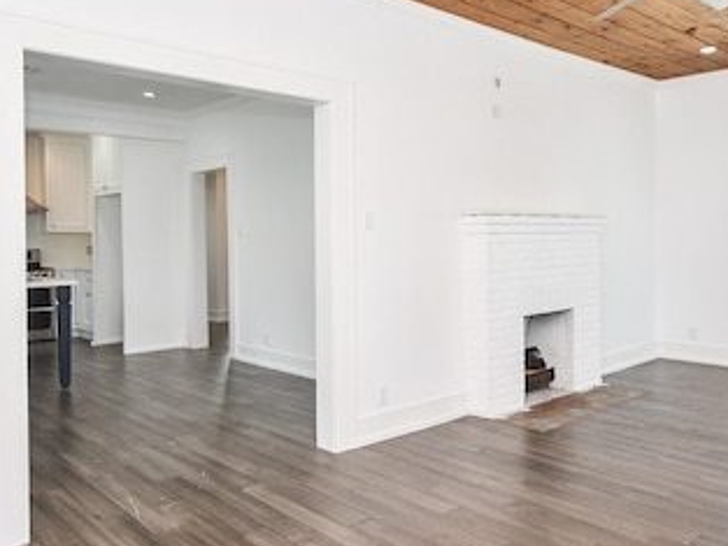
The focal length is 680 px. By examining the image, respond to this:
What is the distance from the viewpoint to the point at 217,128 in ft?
25.0

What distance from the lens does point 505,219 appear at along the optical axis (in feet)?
15.9

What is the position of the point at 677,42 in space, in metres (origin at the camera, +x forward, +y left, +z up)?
(5.26, -2.60, 1.91)

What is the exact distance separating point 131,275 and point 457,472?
5.33 m

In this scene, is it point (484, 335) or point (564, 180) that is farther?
point (564, 180)

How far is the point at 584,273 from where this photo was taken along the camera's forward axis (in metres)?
5.62

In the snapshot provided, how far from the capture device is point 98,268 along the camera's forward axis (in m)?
8.81

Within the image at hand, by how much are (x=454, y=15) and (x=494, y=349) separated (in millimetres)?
2436

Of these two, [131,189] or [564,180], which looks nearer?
[564,180]

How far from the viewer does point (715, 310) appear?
21.1 feet

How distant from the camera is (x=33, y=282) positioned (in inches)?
288

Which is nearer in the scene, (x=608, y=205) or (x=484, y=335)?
(x=484, y=335)

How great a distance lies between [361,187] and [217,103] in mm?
3716

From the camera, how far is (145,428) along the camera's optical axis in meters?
4.91

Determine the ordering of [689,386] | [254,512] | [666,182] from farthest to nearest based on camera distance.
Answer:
[666,182]
[689,386]
[254,512]

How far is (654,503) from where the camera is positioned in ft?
10.7

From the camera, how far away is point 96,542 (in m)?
3.17

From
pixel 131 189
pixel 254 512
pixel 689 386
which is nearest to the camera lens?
pixel 254 512

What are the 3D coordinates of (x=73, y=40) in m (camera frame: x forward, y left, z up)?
(3.18, 1.29, 1.06)

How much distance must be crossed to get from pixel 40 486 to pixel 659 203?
5.96m

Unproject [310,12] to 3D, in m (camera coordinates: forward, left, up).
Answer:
(4.01, 0.30, 1.55)

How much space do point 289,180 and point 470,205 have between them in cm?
225

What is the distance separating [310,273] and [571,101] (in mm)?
2856
